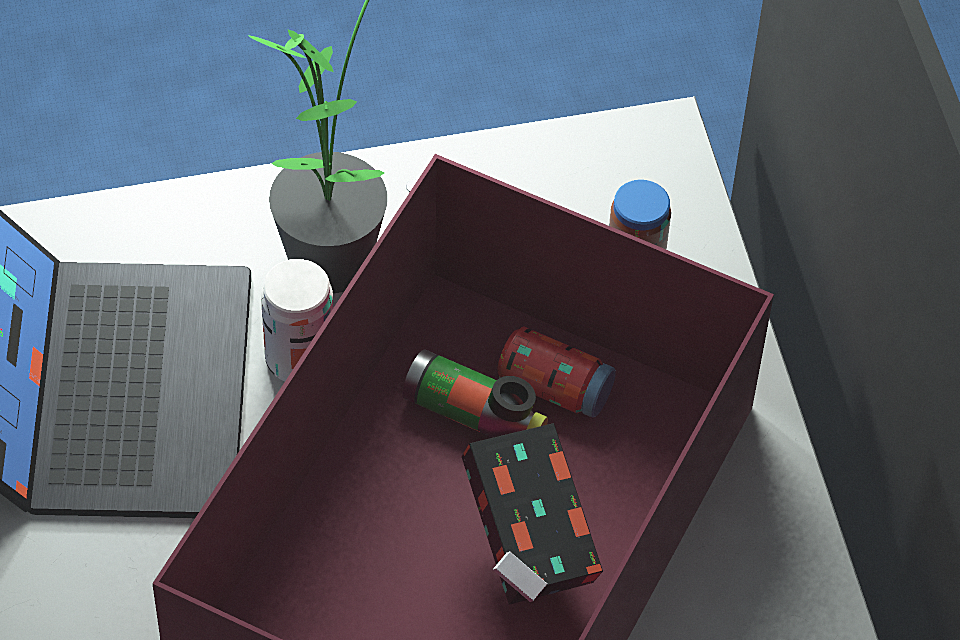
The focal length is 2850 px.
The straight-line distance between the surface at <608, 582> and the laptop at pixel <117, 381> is 0.59 m.
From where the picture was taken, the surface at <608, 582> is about 3.04 m away.
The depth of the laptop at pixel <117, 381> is 3.16 m.
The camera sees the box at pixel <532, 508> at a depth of 2.96 m.
